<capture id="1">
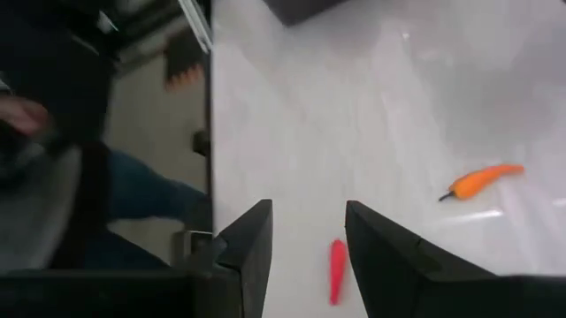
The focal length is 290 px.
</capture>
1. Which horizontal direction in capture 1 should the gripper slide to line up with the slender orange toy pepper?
Right.
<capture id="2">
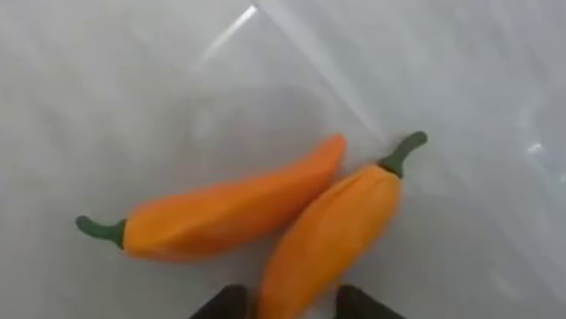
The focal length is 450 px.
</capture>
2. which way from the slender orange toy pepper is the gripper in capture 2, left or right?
Right.
